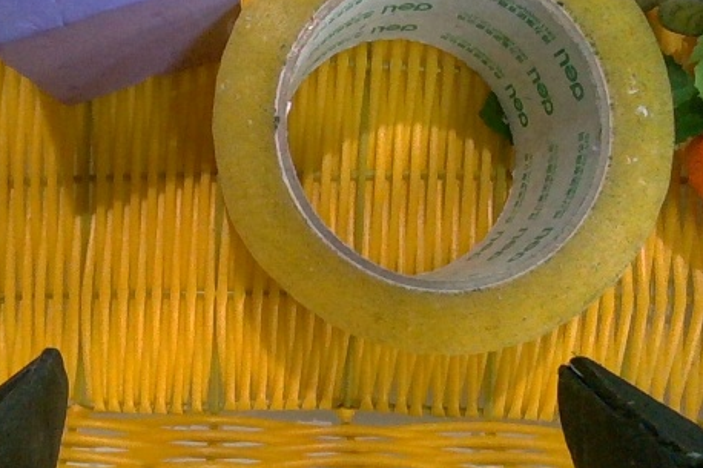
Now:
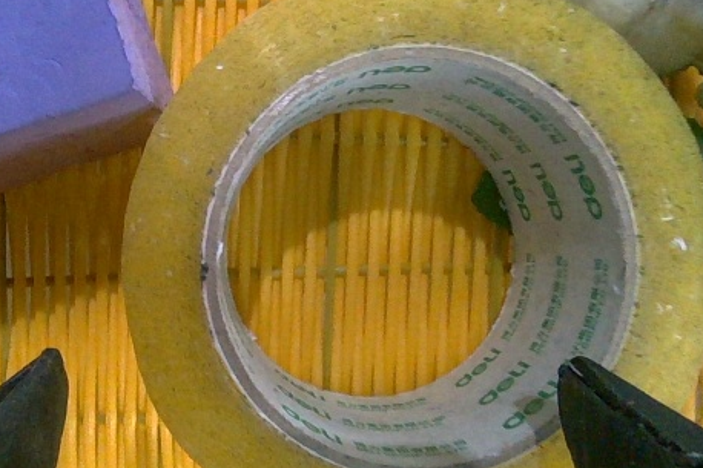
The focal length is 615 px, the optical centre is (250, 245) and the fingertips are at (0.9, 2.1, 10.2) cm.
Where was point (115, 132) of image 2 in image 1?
[200, 34]
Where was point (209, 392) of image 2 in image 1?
[278, 215]
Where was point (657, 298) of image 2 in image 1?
[626, 152]
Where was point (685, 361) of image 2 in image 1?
[649, 202]
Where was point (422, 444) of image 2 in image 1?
[443, 279]
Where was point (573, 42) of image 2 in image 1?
out of view
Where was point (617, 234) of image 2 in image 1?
[595, 105]
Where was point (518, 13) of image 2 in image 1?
out of view
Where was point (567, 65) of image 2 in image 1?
out of view
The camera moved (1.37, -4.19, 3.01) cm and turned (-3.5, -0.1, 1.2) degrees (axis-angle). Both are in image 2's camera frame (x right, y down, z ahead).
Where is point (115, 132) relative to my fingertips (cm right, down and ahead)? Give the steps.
Match in image 1: (200, 34)
Lens distortion: small
Corrected for the turn = (200, 34) rotated by (3.5, 0.1, -1.2) degrees = (195, -8)
Parallax in y = -8 - 132 = -140 px
Pixels from centre = -8 - 245 = -253 px
Depth = (focal length * move down - pixels from centre * move ahead) / parallax = (615 * (-4.19) - (-253) * 3.01) / (-140) = (-2576.85 - (-761.53)) / (-140) = -1815.32 / (-140) = 13.0 cm
Right of the camera = (x - centre x) * depth / focal length = (115 - 250) * 13.0 / 615 = -2.9 cm
Down from the camera = (y - centre y) * depth / focal length = (132 - 245) * 13.0 / 615 = -2.4 cm
From the fingertips = (right, down, depth) - fingertips = (-2.9, -2.4, 13.0) - (0.9, 2.1, 10.2) = (-3.8, -4.5, 2.8) cm
Between the fingers? no
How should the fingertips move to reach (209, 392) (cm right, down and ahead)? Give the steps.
Match in image 1: (278, 215)
Lens distortion: small
Corrected for the turn = (278, 215) rotated by (3.5, 0.1, -1.2) degrees = (278, 177)
Parallax in y = 177 - 392 = -215 px
Pixels from centre = 177 - 245 = -68 px
Depth = (focal length * move down - pixels from centre * move ahead) / parallax = (615 * (-4.19) - (-68) * 3.01) / (-215) = (-2576.85 - (-204.68)) / (-215) = -2372.17 / (-215) = 11.0 cm
Right of the camera = (x - centre x) * depth / focal length = (209 - 250) * 11.0 / 615 = -0.7 cm
Down from the camera = (y - centre y) * depth / focal length = (392 - 245) * 11.0 / 615 = 2.6 cm
From the fingertips = (right, down, depth) - fingertips = (-0.7, 2.6, 11.0) - (0.9, 2.1, 10.2) = (-1.6, 0.5, 0.8) cm
Between the fingers? maybe
